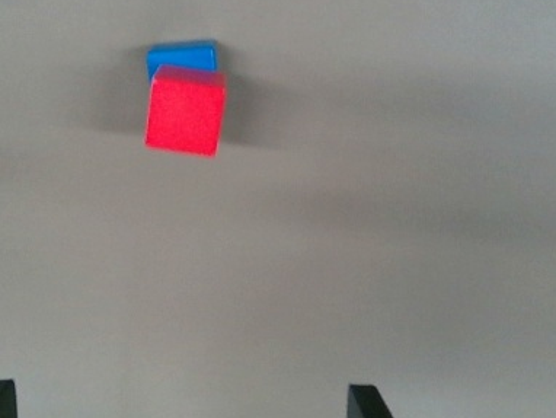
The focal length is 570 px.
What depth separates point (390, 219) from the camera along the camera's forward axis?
52.3 centimetres

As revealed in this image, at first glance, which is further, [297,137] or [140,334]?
[140,334]

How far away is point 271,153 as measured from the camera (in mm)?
486

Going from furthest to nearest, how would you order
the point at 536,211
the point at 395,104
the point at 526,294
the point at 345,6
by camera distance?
the point at 526,294
the point at 536,211
the point at 395,104
the point at 345,6

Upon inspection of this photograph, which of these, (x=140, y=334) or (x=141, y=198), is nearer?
(x=141, y=198)

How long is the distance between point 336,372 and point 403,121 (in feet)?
0.88

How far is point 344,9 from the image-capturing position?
442 millimetres

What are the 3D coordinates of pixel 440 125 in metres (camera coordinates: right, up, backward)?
(0.136, 0.071, -0.490)

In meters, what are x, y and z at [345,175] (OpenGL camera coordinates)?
(0.058, 0.030, -0.501)

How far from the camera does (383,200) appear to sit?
1.687 ft

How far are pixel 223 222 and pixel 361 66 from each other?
17.9cm

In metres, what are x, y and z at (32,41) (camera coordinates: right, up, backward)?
(-0.195, 0.133, -0.428)

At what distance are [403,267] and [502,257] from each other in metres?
0.09

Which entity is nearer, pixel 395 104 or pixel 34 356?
pixel 395 104

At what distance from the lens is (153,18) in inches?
16.93

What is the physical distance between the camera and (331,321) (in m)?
0.56

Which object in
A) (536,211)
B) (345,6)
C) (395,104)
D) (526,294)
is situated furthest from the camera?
(526,294)

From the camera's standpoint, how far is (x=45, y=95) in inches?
17.57

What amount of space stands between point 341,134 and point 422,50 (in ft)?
0.30

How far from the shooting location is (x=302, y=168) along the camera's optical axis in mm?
494

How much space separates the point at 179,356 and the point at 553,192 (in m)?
0.38

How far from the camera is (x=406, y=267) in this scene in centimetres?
54.5

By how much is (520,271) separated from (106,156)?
39.9cm
